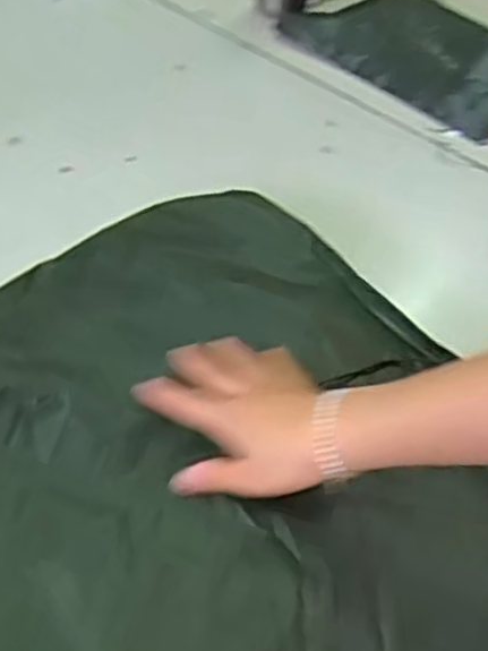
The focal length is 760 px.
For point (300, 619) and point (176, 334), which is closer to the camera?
point (300, 619)

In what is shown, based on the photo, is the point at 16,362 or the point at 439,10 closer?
the point at 16,362

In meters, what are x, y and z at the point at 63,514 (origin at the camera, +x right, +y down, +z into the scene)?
(-0.115, 0.121, 0.487)

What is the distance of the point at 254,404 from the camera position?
1.619 feet

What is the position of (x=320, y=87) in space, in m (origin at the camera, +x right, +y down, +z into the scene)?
(0.091, -0.280, 0.887)

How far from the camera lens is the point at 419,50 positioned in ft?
2.990

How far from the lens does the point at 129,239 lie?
0.609 meters

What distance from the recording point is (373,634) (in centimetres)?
45.1

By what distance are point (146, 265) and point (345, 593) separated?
0.288m

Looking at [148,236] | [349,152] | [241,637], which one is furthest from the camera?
[349,152]

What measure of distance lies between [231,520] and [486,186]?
19.60 inches

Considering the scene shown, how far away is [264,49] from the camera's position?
3.125ft

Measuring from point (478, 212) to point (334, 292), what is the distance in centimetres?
24.9

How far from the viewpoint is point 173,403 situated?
0.513 meters

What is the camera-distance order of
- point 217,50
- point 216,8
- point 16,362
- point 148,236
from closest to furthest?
point 16,362 < point 148,236 < point 217,50 < point 216,8

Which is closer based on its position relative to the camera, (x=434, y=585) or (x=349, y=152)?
(x=434, y=585)

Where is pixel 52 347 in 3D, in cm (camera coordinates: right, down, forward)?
(-13.8, 1.5, 55.1)

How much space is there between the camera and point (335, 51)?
2.996 feet

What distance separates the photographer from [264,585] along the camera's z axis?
1.512 feet

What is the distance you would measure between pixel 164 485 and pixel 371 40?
2.168 feet

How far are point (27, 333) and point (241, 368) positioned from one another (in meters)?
0.157

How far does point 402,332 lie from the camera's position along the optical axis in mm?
596

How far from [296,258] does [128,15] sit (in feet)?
1.622
